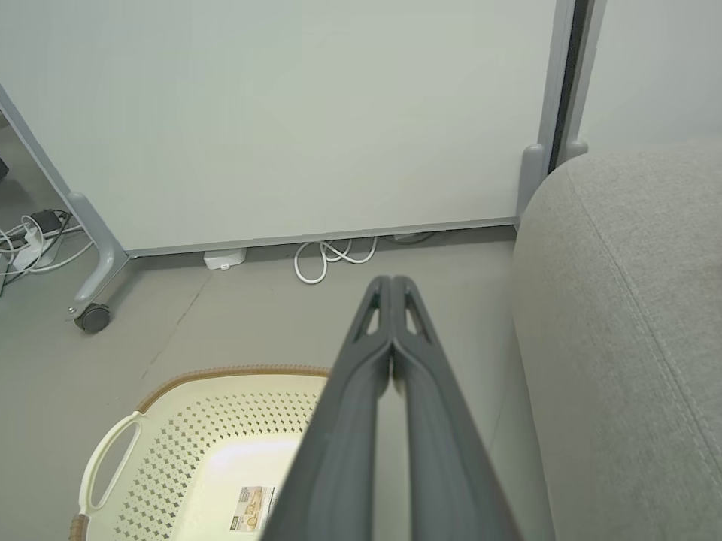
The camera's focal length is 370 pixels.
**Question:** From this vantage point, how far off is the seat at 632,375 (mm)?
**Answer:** 222

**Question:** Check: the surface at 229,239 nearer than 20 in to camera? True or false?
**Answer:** false

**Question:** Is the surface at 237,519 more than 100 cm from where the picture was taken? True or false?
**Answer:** false

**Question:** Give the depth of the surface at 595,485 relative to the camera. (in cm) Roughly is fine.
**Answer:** 24

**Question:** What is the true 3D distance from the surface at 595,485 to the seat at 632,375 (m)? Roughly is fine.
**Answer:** 0.08

